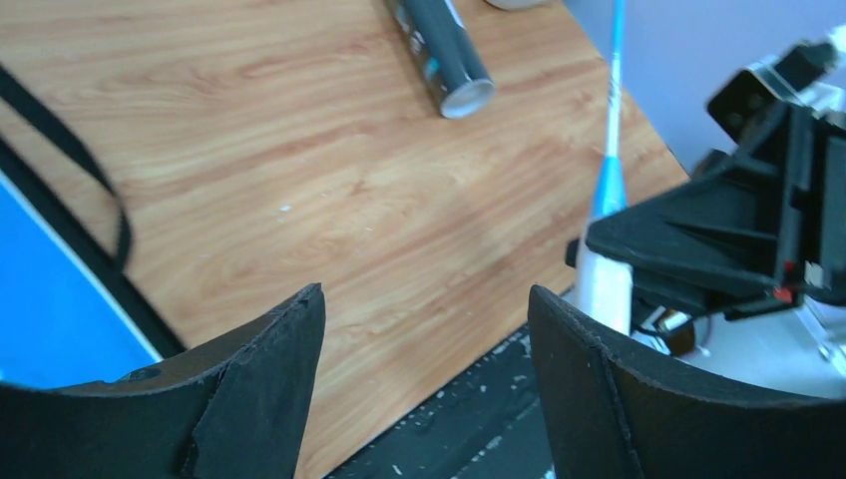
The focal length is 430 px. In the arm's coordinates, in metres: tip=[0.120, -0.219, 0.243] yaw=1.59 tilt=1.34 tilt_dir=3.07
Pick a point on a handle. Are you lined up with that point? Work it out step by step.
Handle: at (603, 289)
Going straight down, the gripper lands at: (317, 379)
Gap right in the picture ≈ 0.094 m
Gap up in the picture ≈ 0.019 m
Picture right, in the arm's axes = (cos(yaw), sin(yaw)) = (cos(1.59), sin(1.59)) = (-0.019, 1.000)
Picture up, in the arm's axes = (-sin(yaw), cos(yaw)) = (-1.000, -0.019)
Move = gap right * picture right + gap up * picture up = 0.094 * (-0.019, 1.000) + 0.019 * (-1.000, -0.019) = (-0.021, 0.094) m
Target = tip + move = (0.120, -0.219) + (-0.021, 0.094) = (0.099, -0.125) m
Length of the move = sqrt((-0.021)^2 + 0.094^2) = 0.096 m
Lined up (within 0.02 m)? 0.096 >= 0.02, so no
